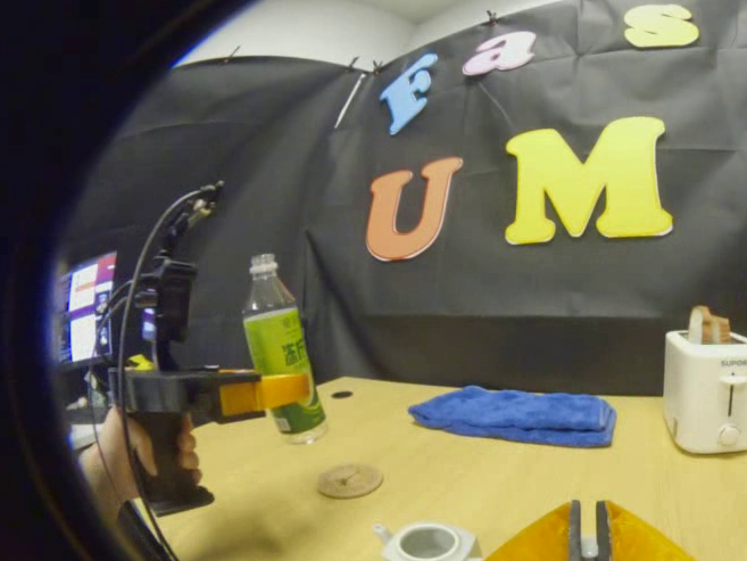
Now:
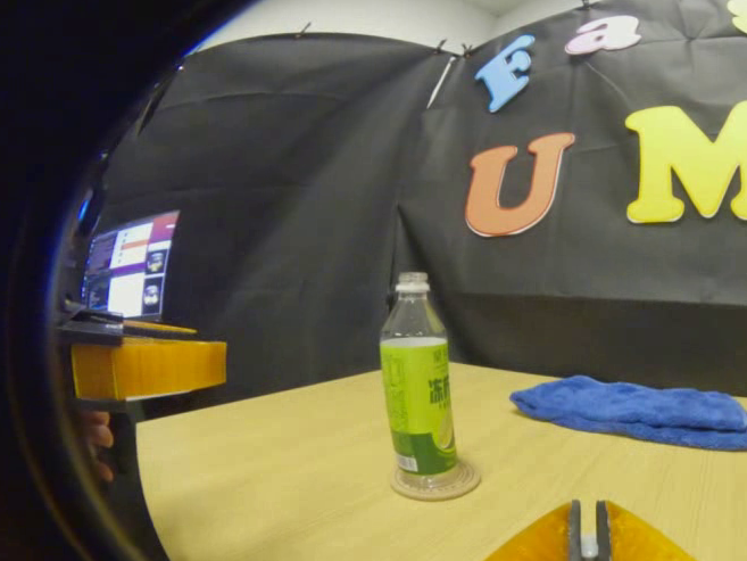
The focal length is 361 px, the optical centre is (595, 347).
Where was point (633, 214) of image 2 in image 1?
[511, 236]
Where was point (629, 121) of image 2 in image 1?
[509, 145]
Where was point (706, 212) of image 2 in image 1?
[574, 231]
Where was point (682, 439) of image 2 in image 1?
[547, 440]
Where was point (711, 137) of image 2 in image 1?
[582, 158]
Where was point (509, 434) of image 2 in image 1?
[406, 442]
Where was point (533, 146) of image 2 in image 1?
[426, 170]
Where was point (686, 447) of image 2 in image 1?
[549, 446]
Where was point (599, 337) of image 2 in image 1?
[485, 350]
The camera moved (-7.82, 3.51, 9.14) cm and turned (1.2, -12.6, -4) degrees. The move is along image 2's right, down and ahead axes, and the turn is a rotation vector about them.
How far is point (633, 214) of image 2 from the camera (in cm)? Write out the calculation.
Same point in image 1: (511, 236)
Lens distortion: too large to triangulate
Depth ≈ 66.2 cm
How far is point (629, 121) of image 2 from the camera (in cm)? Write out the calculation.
Same point in image 1: (509, 145)
Lens distortion: too large to triangulate
Depth ≈ 63.7 cm
